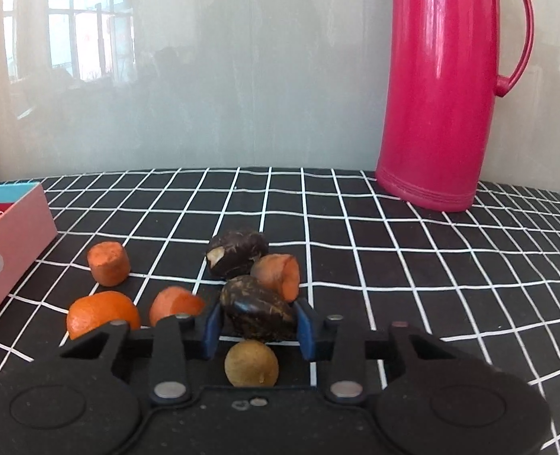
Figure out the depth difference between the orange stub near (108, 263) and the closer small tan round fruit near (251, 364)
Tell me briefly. The orange stub near (108, 263) sits 57 millimeters further back.
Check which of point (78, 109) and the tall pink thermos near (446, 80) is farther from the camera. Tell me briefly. Point (78, 109), I'd say.
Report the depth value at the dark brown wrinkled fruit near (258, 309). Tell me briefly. Its depth is about 111 millimeters.
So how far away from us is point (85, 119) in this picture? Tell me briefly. Looks like 368 millimeters.
